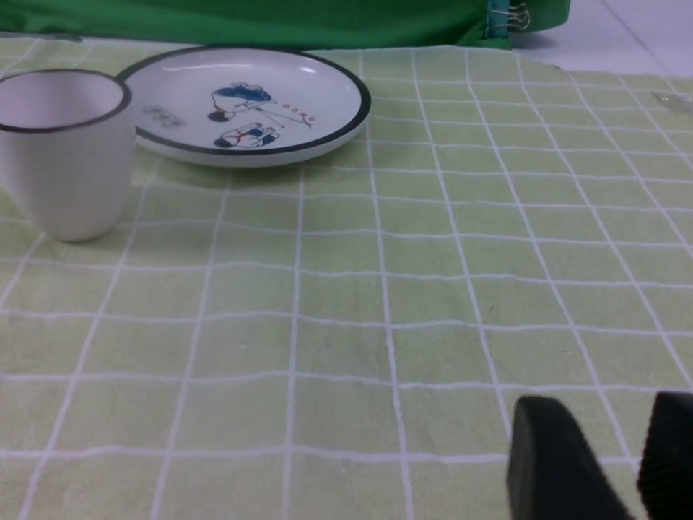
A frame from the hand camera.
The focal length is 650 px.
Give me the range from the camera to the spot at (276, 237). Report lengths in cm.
About 39.8 centimeters.

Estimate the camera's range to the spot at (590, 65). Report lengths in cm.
About 63.3 centimeters.

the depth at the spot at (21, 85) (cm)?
About 37.4 centimeters.

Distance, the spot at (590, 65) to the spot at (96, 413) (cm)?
About 55.0 centimeters.

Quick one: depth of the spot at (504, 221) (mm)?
About 421 millimeters.

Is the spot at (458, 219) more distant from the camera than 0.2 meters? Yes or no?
Yes.

